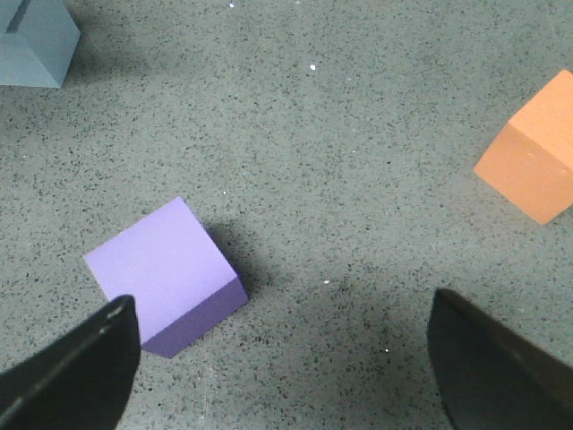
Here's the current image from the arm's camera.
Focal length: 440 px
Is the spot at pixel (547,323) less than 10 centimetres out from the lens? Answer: no
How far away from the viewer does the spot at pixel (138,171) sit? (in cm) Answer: 32.7 centimetres
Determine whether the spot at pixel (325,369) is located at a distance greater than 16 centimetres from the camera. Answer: yes
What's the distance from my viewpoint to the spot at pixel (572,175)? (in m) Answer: 0.257 metres
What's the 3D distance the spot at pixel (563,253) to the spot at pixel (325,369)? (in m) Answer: 0.176 metres
